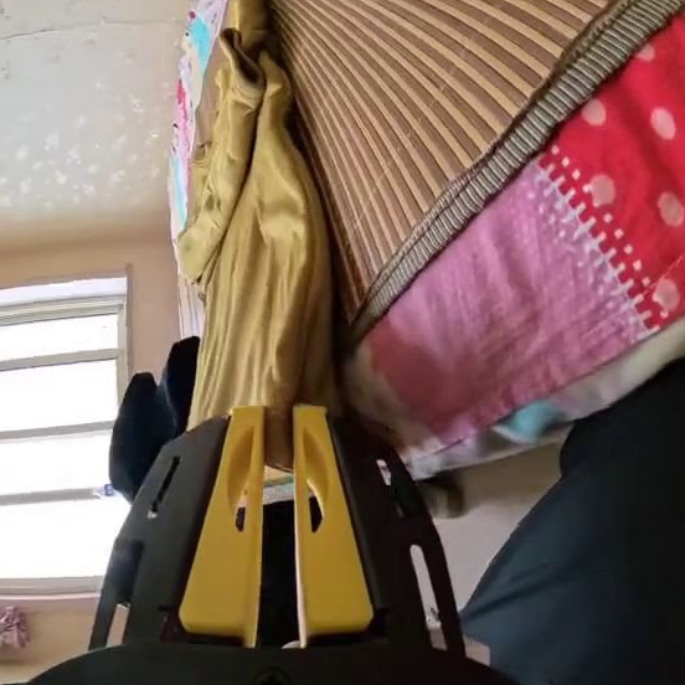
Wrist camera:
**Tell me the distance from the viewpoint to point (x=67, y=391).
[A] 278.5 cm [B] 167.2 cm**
B

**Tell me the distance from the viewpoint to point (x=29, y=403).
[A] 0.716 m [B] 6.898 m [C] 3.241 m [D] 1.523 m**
D

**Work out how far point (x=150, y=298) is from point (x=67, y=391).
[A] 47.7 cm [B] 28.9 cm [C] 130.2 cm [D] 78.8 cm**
D

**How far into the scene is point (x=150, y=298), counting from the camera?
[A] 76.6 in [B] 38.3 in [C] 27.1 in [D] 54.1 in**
A

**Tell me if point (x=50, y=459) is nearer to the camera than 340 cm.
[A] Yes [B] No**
A

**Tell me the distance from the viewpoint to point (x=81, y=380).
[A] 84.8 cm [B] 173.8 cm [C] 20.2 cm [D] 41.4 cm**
B

